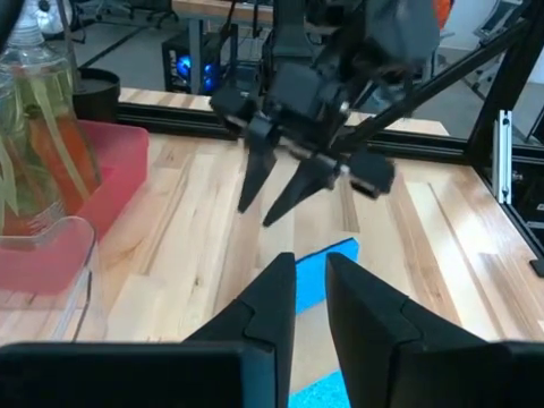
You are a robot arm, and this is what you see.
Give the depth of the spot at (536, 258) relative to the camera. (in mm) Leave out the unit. 457
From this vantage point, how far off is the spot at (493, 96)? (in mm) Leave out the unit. 570
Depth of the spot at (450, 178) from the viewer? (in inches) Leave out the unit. 23.7
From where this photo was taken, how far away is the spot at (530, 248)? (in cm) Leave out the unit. 47.4
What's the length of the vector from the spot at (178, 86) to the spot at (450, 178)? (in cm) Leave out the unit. 216.9
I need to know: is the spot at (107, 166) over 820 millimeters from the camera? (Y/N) N
